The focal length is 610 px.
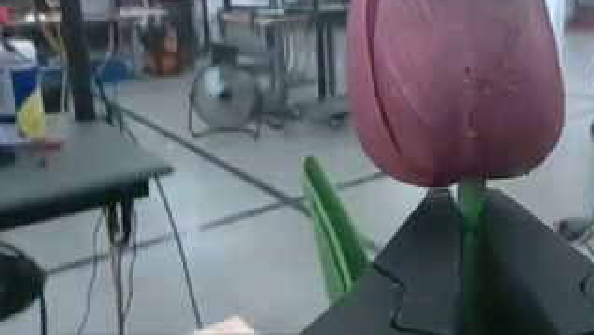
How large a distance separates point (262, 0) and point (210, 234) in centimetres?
269.2

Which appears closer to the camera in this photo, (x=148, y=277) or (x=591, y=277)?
(x=591, y=277)

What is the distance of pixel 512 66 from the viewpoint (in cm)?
8.6

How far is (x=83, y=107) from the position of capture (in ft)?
5.191

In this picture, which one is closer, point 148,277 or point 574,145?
point 148,277

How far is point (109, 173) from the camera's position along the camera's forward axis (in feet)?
3.963

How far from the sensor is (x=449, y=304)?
65 millimetres

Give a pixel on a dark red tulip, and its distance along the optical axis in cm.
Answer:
[456,40], 8.7 cm

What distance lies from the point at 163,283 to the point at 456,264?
9.111 feet

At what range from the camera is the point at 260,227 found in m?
3.187

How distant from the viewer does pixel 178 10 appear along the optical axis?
17.796ft

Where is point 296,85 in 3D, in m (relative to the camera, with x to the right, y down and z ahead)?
(0.006, -0.682, 5.045)

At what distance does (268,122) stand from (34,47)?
3499mm

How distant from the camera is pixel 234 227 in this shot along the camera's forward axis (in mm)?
3205

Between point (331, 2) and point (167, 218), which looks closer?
point (167, 218)

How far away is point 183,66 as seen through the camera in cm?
560.2

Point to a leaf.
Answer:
(335, 227)

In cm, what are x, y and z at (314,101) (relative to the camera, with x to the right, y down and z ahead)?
(15.5, -52.9, 490.0)
